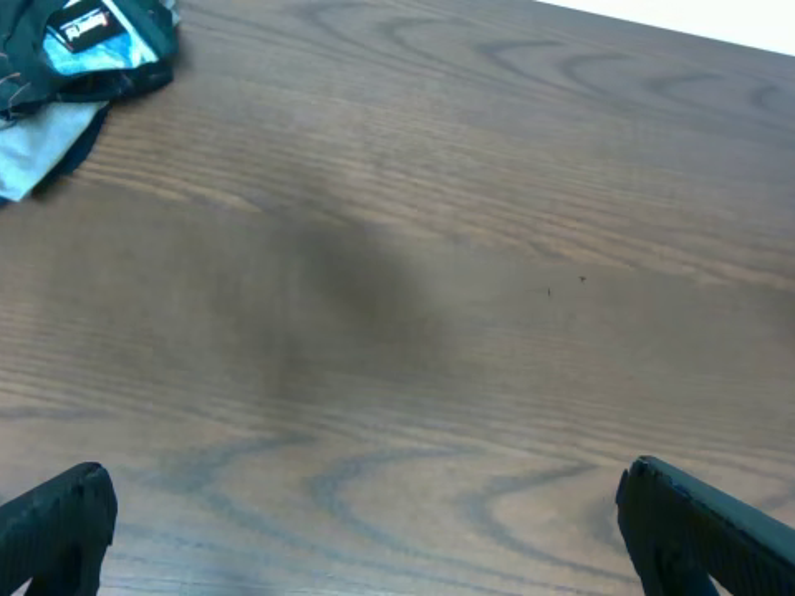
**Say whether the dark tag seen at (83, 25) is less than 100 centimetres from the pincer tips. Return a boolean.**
true

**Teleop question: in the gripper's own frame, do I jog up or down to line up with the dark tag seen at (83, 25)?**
up

